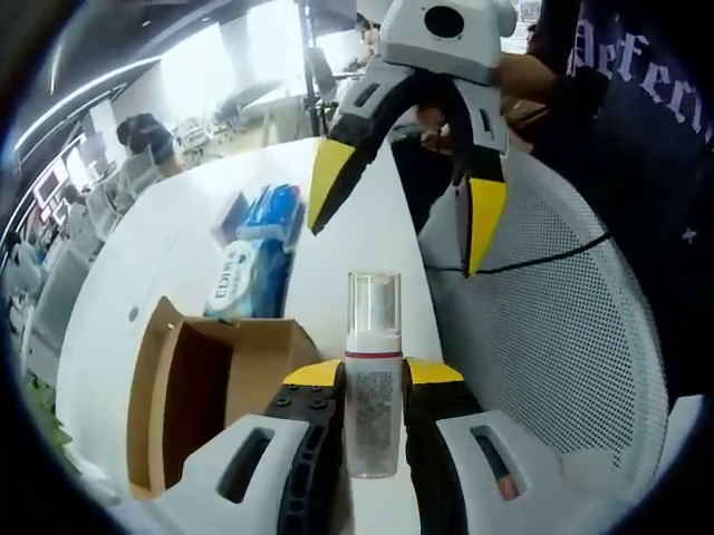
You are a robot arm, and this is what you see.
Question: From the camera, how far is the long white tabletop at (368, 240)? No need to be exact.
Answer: 40cm

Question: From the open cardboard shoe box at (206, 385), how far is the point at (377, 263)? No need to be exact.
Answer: 30cm

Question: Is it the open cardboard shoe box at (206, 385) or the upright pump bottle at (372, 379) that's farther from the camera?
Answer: the open cardboard shoe box

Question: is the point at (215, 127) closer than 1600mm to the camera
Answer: no

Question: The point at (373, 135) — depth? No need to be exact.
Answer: 11cm

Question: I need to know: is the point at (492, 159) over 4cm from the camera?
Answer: yes

